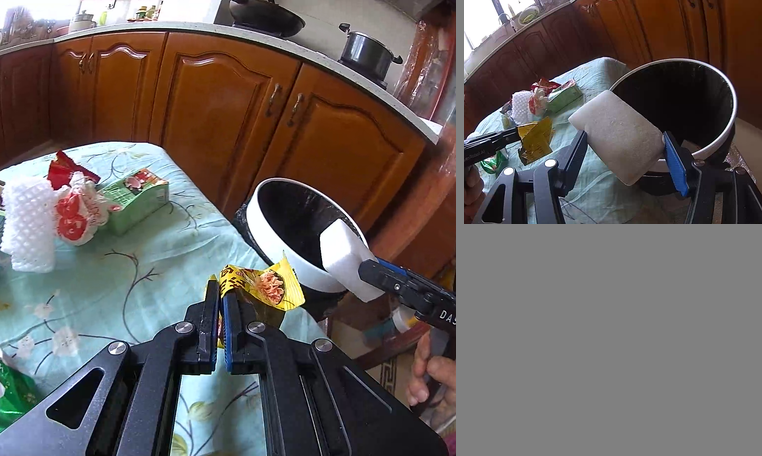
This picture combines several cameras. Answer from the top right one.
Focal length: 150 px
Input: How far apart are the white foam block at x=617, y=134 and the bin at x=733, y=102 in real space, point to point?
Output: Roughly 5.7 inches.
Input: gripper aperture needed for the white foam block at x=617, y=134?
Output: Roughly 2.0 inches.
